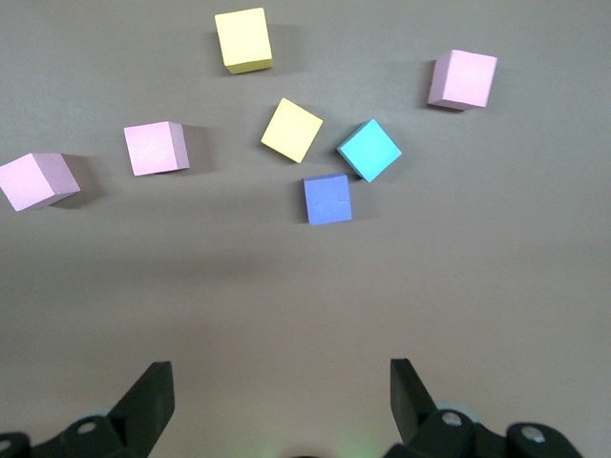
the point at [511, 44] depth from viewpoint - 52 centimetres
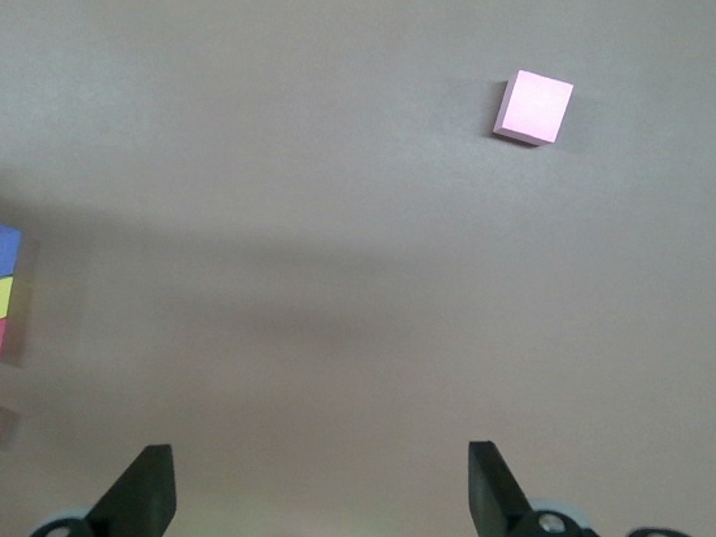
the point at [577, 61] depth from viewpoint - 57 centimetres
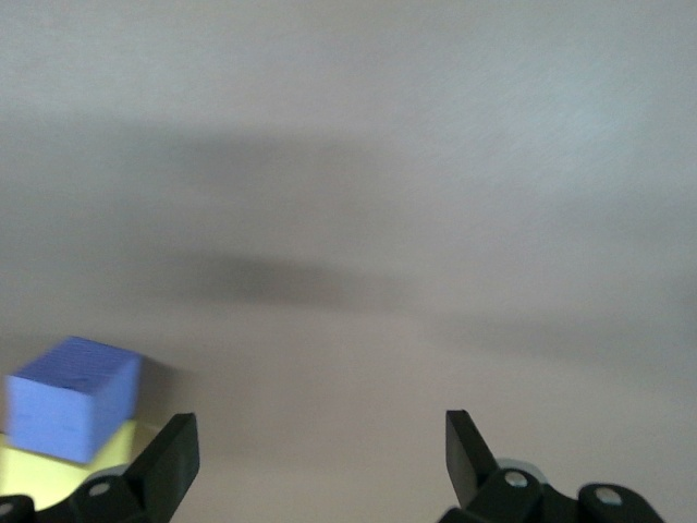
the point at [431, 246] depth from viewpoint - 30 centimetres
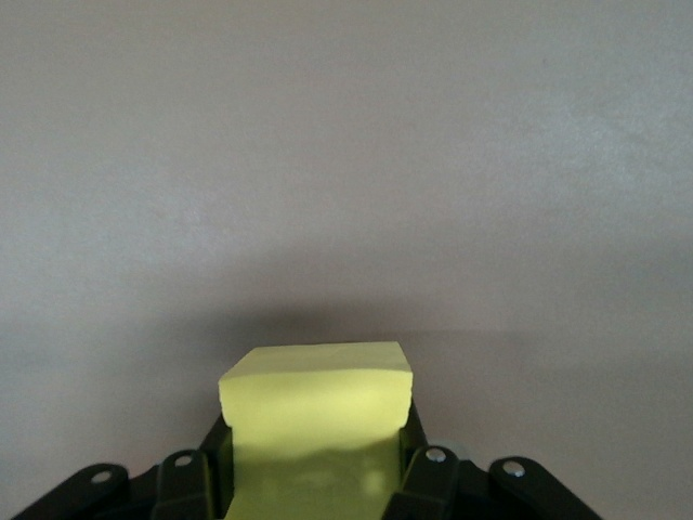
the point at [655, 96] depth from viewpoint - 21 centimetres
